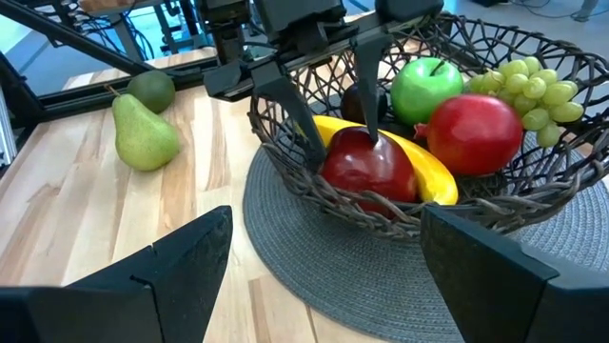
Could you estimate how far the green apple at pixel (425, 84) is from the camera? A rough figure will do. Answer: About 33 centimetres.
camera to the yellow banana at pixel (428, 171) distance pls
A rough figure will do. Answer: It's about 26 centimetres away.
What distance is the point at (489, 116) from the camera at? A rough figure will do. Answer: Roughly 27 centimetres from the viewpoint.
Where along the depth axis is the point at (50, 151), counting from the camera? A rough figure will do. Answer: Around 47 centimetres.
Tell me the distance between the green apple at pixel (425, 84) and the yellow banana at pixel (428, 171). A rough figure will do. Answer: Straight line: 12 centimetres.
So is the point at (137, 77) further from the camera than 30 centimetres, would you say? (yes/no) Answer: Yes
